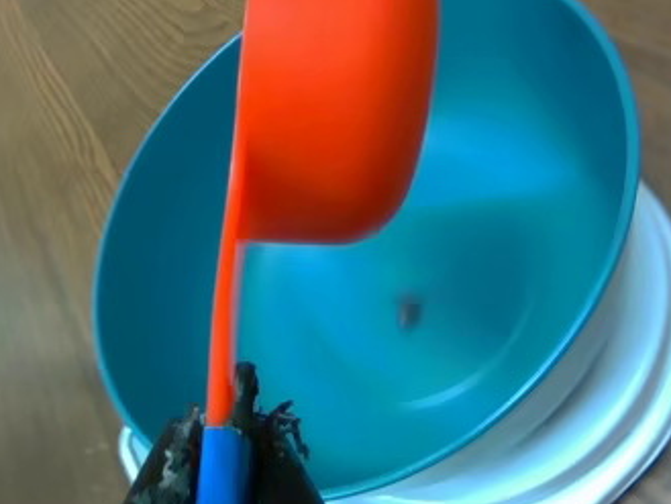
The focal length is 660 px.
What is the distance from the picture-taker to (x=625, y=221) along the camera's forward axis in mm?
139

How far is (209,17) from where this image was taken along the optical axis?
0.452m

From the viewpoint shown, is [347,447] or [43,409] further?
[43,409]

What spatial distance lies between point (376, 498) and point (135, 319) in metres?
0.096

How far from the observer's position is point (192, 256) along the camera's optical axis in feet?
0.813

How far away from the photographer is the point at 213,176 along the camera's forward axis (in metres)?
0.254

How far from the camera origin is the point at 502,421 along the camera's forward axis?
14.0 centimetres

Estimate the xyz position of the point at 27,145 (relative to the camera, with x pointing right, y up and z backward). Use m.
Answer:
(-0.249, 0.085, -0.504)

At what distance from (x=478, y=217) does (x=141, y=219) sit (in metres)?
0.117

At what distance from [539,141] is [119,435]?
234 mm

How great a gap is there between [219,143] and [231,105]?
1.6 cm

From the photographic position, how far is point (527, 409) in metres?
0.149

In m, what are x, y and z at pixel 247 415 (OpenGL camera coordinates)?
(-0.011, -0.020, -0.083)

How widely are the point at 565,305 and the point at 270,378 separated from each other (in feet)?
0.327

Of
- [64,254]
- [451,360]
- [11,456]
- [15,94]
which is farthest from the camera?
[15,94]

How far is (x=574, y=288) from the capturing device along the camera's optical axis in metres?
0.200

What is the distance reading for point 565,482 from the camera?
19.5 centimetres

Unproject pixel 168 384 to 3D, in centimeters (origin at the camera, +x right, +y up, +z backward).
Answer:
(-5.3, -4.2, -20.7)

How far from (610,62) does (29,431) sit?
334 millimetres

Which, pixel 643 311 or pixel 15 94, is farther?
pixel 15 94

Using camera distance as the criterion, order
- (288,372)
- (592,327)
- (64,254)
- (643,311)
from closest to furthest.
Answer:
(592,327)
(643,311)
(288,372)
(64,254)

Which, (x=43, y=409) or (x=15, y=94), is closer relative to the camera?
(x=43, y=409)

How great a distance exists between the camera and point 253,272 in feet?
0.852
